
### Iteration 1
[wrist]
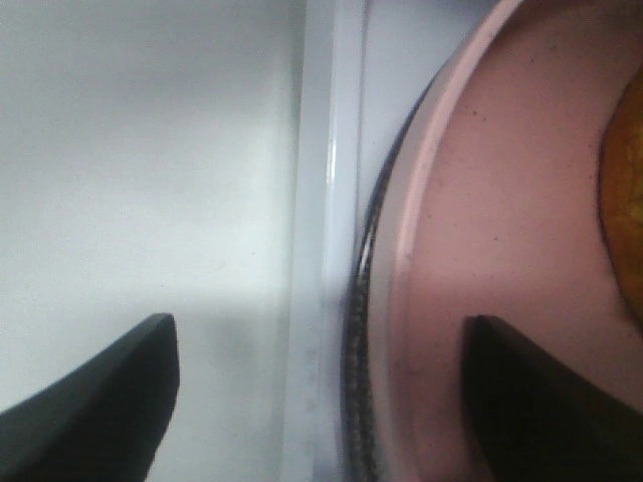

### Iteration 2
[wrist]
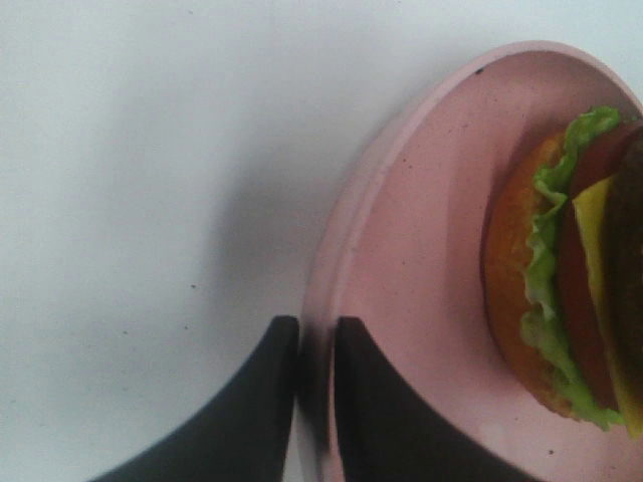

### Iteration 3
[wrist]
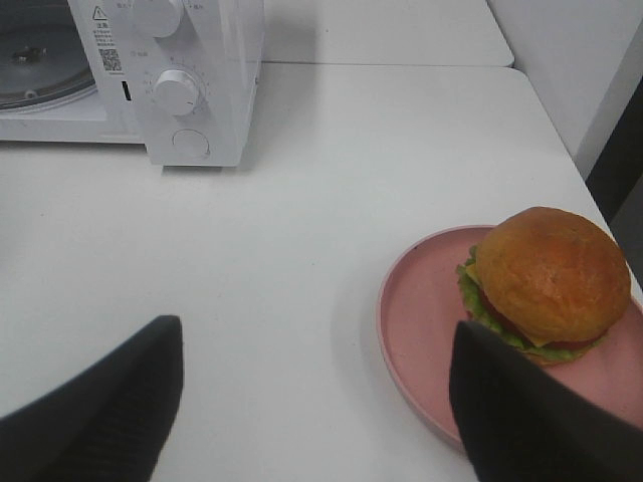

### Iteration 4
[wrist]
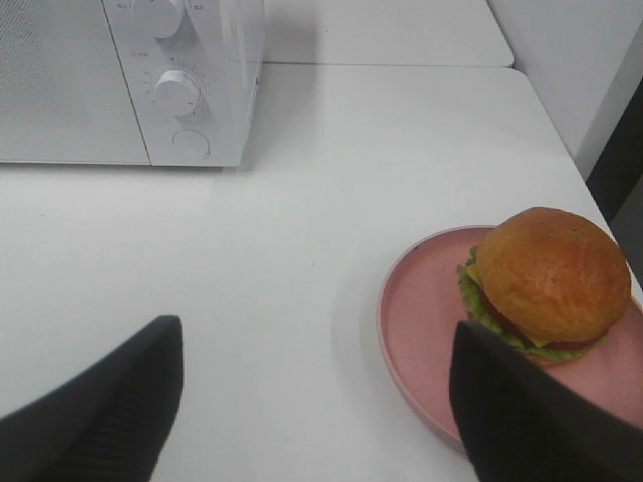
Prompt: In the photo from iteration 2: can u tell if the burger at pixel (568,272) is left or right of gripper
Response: right

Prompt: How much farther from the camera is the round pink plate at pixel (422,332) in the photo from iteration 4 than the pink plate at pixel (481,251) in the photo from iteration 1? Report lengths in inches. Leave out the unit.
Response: 10

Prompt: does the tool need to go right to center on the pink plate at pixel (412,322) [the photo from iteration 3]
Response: Yes

